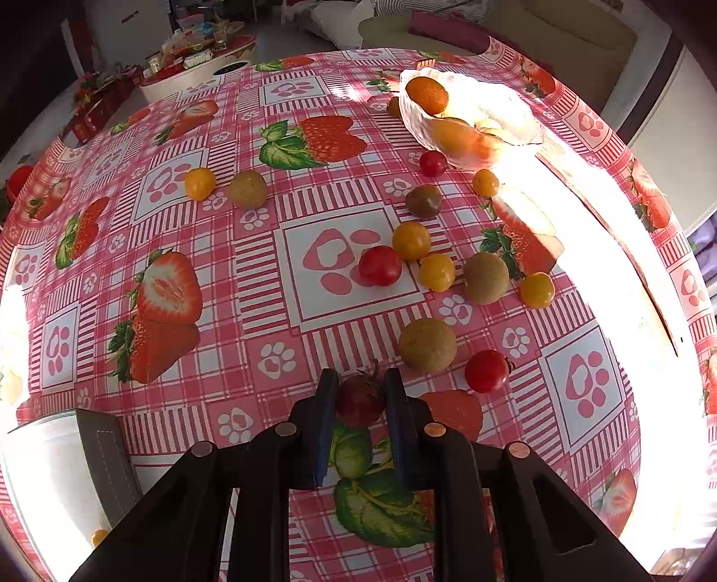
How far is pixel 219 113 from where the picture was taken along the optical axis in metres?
0.219

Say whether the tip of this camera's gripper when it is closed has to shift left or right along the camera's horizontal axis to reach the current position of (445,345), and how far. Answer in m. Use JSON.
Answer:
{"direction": "right", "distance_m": 0.037}

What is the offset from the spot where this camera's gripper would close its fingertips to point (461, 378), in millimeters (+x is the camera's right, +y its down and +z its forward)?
(51, 2, 1)

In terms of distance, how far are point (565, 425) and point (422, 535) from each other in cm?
10.4

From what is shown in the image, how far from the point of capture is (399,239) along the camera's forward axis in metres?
0.145

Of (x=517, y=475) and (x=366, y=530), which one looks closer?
(x=517, y=475)

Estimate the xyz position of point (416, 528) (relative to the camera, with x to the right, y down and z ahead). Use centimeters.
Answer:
(2.7, 10.9, 10.2)

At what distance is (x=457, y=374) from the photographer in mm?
132

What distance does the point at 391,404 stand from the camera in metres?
0.093

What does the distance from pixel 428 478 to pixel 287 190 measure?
180mm

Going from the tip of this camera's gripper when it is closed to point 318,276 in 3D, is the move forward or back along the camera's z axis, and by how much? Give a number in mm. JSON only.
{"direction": "forward", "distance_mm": 18}

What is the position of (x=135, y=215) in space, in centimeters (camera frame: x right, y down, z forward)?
(-18.9, -7.6, 16.5)

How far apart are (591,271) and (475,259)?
0.415 ft

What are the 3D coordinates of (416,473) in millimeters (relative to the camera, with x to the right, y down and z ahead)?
(15, 46, 65)

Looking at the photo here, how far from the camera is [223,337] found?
13.4cm

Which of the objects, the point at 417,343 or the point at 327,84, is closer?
the point at 417,343

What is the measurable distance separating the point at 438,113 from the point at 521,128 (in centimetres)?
8.3

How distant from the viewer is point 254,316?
13.9 centimetres

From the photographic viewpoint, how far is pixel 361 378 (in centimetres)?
12.1

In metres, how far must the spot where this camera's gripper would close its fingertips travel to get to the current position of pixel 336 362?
0.014

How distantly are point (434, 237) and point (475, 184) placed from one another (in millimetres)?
60

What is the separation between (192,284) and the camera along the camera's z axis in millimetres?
144

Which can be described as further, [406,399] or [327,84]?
[327,84]

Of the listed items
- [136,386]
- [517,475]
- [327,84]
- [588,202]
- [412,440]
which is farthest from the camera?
[327,84]

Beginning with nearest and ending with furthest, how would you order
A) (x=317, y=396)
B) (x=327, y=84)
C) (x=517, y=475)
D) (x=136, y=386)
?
1. (x=517, y=475)
2. (x=317, y=396)
3. (x=136, y=386)
4. (x=327, y=84)

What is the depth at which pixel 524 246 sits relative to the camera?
0.542 feet

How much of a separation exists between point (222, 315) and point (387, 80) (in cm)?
31.8
